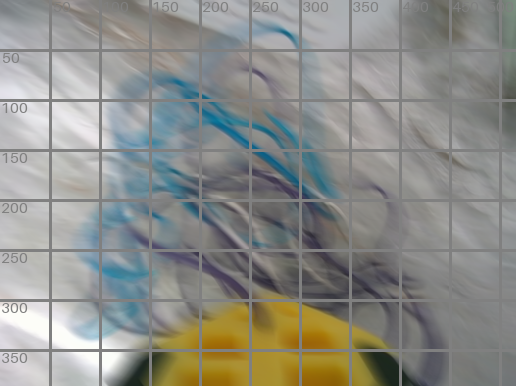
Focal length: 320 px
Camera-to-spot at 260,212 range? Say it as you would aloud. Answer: sixteen centimetres
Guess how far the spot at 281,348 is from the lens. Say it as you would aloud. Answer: six centimetres
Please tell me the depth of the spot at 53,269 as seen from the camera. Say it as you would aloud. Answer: fifteen centimetres
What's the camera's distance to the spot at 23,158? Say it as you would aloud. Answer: sixteen centimetres
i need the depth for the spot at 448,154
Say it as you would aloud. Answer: seventeen centimetres
